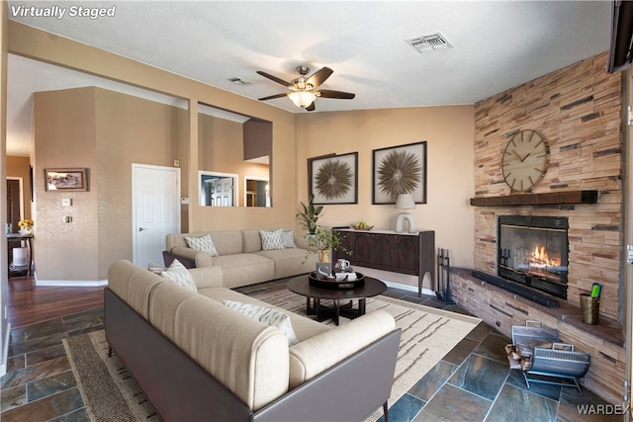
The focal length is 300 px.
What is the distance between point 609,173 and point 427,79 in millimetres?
2100

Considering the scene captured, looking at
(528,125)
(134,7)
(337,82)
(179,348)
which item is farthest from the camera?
(337,82)

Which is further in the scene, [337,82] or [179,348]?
[337,82]

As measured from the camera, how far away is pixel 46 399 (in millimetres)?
1970

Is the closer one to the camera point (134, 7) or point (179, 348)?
point (179, 348)

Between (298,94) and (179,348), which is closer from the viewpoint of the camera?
(179,348)

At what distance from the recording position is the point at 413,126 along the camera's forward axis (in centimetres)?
479

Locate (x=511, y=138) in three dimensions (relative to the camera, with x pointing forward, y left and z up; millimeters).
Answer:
(3553, -2317, 856)

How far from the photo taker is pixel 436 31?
275 cm

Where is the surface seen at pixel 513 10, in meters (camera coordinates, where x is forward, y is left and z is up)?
(2.36, -1.55, 1.58)

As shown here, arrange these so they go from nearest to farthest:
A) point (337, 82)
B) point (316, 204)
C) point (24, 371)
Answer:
point (24, 371)
point (337, 82)
point (316, 204)

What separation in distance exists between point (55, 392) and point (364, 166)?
4.73m

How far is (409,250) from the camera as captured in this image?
4.27 m

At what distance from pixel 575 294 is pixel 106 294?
4018mm

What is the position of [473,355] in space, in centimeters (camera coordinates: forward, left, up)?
(260, -136, -125)

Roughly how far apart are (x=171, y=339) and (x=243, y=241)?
154 inches

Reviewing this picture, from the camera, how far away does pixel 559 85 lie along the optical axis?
9.91 feet

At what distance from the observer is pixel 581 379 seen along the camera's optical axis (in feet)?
7.27

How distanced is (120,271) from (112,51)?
3.09 m

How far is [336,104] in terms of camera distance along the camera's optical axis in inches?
204

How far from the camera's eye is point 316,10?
264cm

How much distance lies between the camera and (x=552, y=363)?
2162 millimetres

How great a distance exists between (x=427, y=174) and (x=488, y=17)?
240 centimetres
